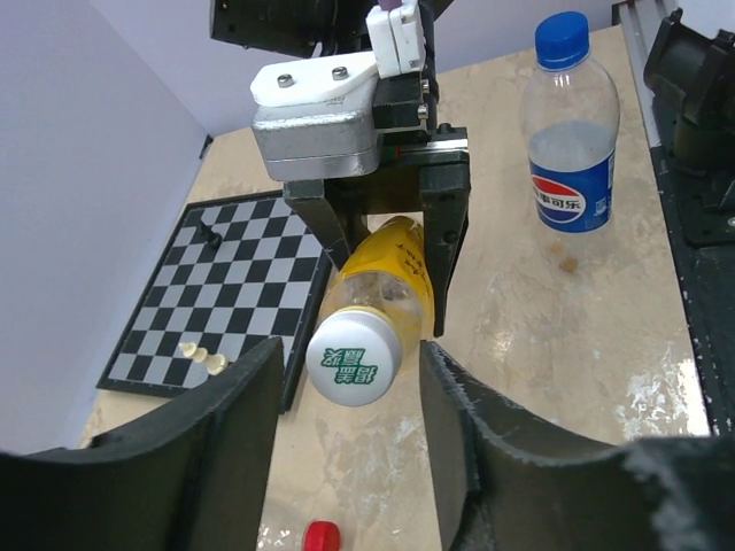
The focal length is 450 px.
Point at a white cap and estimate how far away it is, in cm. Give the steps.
Location: (356, 350)
Edge pixels: (332, 399), (375, 313)
Size in the image = √((375 − 332)² + (399 − 313)²) = 96 px
True size ≈ 3.3 cm
Depth = focal length × true size / size in the image = 450 × 3.3 / 96 = 15.5 cm
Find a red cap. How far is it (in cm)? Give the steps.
Location: (323, 533)
Edge pixels: (306, 536), (339, 536)
Size in the image = 339 − 306 = 33 px
True size ≈ 2.8 cm
Depth = focal length × true size / size in the image = 450 × 2.8 / 33 = 38.2 cm
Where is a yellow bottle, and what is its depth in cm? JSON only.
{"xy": [376, 316], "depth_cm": 15.2}
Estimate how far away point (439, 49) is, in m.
0.676
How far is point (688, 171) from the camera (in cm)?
41.5
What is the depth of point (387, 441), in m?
0.419
